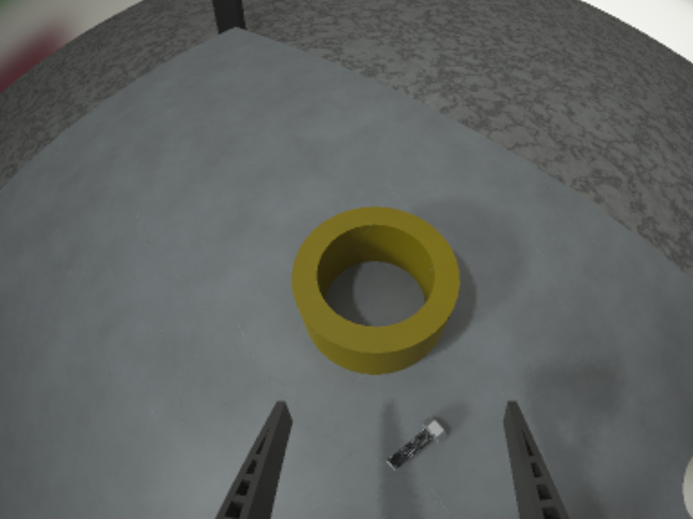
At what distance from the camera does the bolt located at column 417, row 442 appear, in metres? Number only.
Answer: 0.22
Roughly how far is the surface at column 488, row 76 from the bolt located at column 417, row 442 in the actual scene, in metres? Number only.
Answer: 2.02
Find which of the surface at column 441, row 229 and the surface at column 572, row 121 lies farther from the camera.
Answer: surface at column 572, row 121
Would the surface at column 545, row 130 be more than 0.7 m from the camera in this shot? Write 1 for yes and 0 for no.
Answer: 1
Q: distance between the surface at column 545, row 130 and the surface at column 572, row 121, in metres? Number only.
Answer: 0.22
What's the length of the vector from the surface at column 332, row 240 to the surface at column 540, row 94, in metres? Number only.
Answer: 1.95
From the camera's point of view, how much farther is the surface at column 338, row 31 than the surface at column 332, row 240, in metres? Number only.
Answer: 1.83
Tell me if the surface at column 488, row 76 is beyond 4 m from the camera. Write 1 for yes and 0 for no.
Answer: 0
